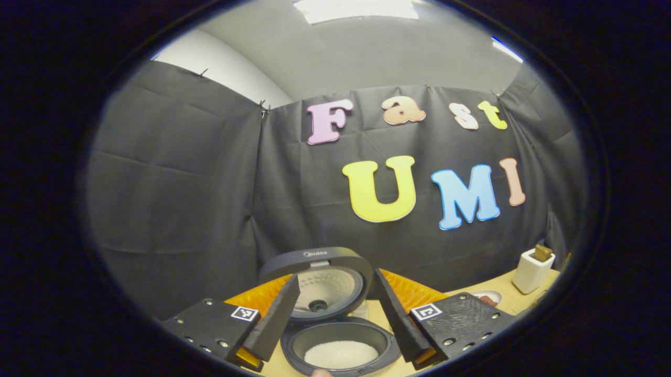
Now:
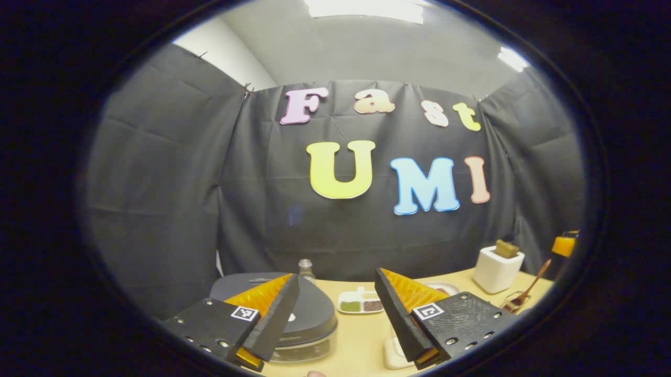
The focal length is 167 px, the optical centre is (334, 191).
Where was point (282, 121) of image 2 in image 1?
[310, 141]
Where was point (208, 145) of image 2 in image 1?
[233, 174]
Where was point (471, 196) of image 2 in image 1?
[508, 200]
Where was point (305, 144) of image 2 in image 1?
[339, 165]
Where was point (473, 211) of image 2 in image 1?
[511, 214]
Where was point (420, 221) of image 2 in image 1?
[465, 233]
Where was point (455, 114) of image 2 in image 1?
[482, 114]
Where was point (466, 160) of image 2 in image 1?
[501, 163]
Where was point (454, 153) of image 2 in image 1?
[489, 157]
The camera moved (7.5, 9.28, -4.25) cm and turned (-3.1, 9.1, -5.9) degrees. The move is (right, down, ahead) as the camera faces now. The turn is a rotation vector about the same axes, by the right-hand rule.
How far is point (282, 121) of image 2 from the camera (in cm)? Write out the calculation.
In image 1: (310, 141)
Lens distortion: too large to triangulate
Depth by eye ≈ 95.8 cm
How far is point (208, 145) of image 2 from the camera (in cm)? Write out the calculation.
In image 1: (233, 174)
Lens distortion: too large to triangulate
Depth by eye ≈ 74.8 cm
